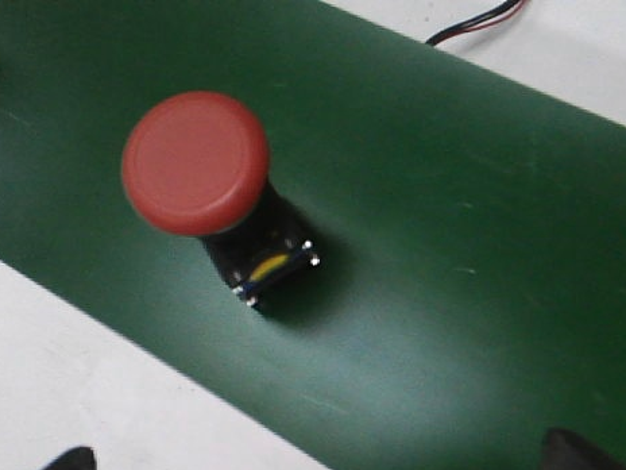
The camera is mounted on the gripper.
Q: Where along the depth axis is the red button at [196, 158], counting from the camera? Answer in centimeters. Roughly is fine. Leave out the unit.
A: 16
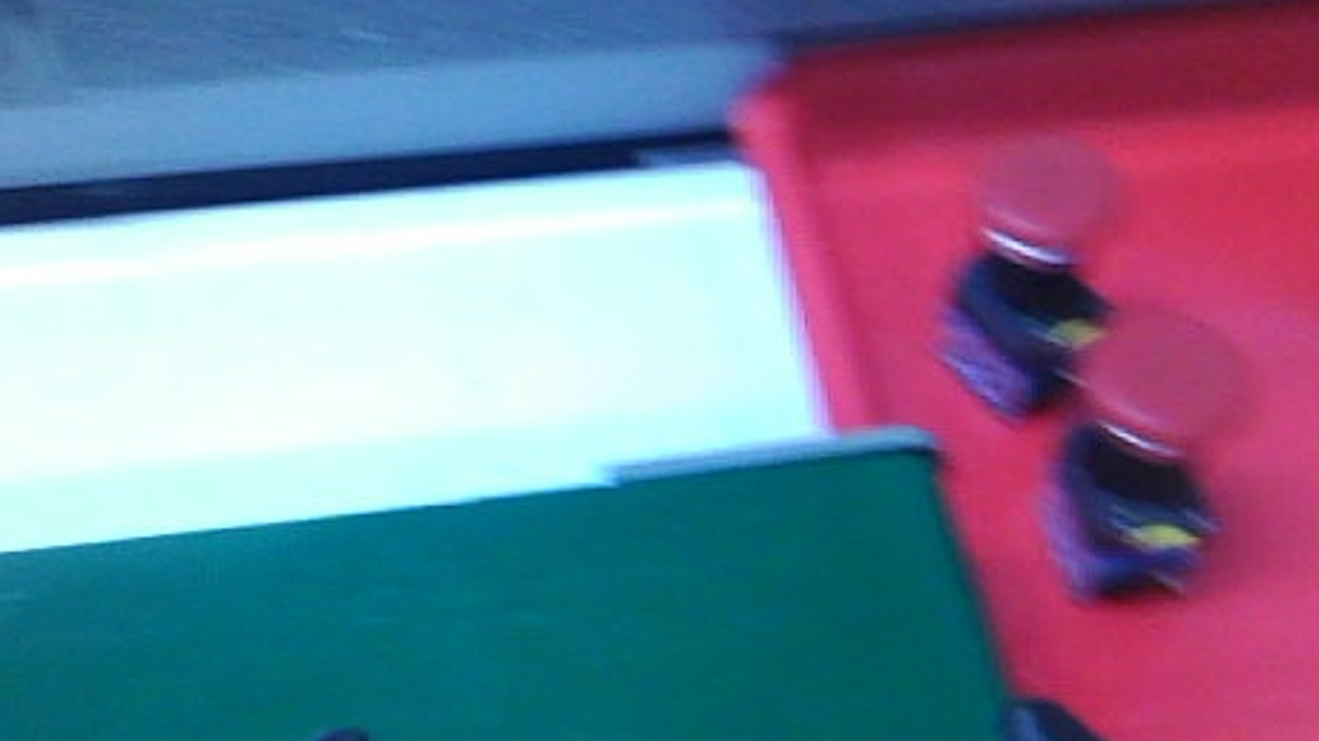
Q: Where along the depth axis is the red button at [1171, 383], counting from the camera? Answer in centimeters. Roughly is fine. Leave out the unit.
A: 33
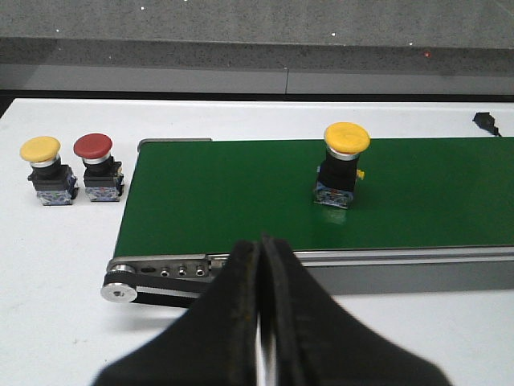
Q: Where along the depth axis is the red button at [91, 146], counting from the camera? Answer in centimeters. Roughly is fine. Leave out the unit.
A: 41
